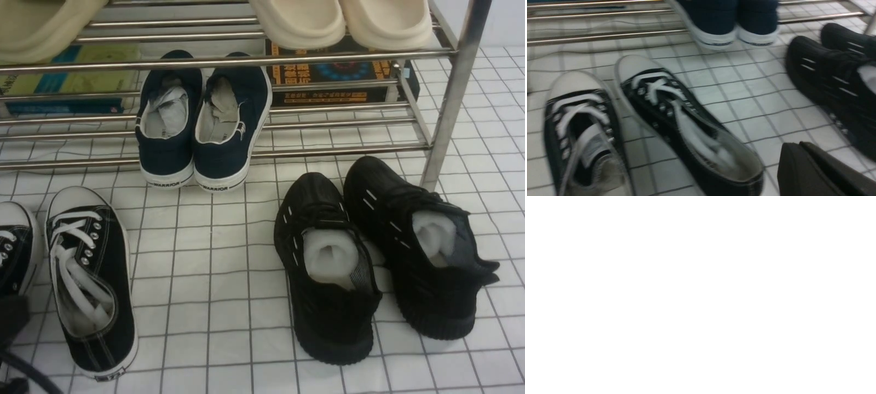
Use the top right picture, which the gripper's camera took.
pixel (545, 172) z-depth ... 28.6 centimeters
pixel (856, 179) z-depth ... 8.5 centimeters
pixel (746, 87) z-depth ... 41.7 centimeters
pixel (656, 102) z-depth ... 29.2 centimeters
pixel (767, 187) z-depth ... 30.5 centimeters
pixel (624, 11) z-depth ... 51.3 centimeters
